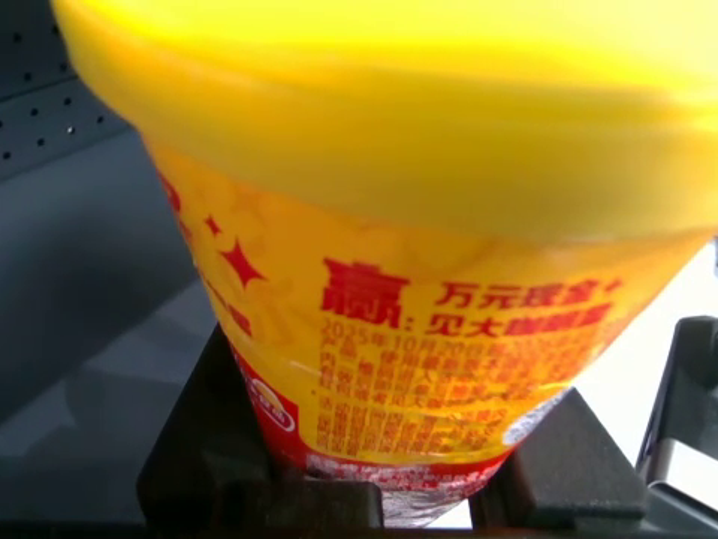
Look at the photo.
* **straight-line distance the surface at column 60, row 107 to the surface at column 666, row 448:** 0.528 meters.
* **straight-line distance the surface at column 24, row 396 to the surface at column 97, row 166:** 0.184 meters.
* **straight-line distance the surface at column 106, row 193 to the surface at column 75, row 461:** 0.190 meters.
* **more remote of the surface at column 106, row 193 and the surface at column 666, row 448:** The surface at column 666, row 448.
